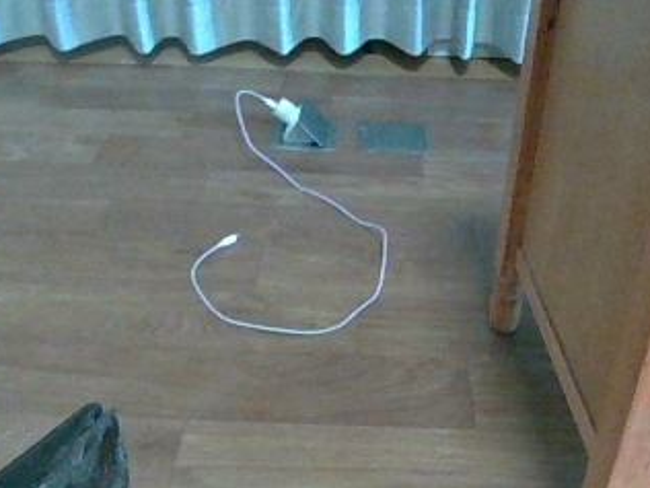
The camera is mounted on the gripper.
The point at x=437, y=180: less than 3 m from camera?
Yes
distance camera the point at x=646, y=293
Approximately 0.51 m
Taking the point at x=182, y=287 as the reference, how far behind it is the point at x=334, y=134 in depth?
Approximately 0.43 m
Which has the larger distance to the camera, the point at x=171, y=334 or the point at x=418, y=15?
The point at x=418, y=15
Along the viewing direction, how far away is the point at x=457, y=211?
Approximately 1.27 m
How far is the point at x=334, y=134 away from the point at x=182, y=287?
Approximately 0.54 m
